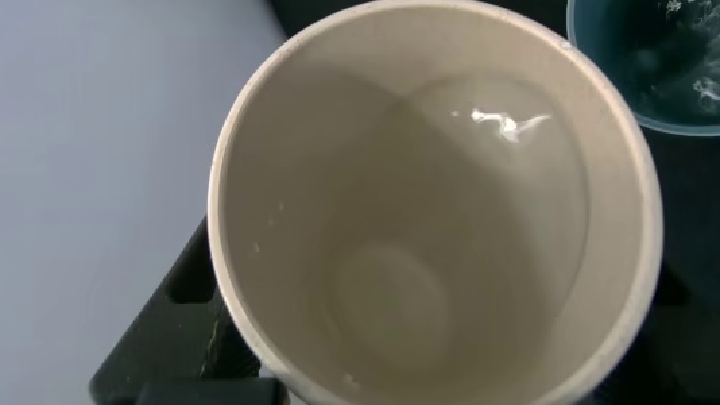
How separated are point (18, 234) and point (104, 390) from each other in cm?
23.6

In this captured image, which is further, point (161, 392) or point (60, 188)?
point (60, 188)

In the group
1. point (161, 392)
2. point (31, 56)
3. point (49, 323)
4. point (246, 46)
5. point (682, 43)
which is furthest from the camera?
point (246, 46)

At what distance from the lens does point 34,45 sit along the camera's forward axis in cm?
28.3

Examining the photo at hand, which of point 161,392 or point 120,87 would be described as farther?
point 120,87

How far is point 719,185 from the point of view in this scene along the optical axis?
18.7 centimetres

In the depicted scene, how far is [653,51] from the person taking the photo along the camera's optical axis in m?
0.182

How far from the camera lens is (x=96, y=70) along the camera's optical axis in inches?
11.52

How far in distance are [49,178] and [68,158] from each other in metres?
0.016

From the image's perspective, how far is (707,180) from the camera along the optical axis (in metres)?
0.190

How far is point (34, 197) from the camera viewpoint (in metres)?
0.254

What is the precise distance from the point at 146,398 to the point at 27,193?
252 mm

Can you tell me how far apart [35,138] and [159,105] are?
74mm

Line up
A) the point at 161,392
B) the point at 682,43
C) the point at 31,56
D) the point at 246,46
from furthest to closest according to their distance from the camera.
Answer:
1. the point at 246,46
2. the point at 31,56
3. the point at 682,43
4. the point at 161,392

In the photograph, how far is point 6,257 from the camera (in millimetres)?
239

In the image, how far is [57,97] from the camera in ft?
0.909

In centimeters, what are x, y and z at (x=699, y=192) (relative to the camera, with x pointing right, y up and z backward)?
(15.4, 0.5, -19.2)

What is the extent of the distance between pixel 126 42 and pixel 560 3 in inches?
11.24

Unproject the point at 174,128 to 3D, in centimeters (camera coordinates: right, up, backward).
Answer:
(-12.7, 5.1, -30.0)

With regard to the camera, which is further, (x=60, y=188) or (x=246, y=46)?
(x=246, y=46)

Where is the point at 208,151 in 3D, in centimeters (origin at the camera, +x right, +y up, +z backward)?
(-10.6, 3.5, -30.6)

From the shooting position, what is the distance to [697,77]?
18.1 cm

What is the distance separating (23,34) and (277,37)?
0.180m
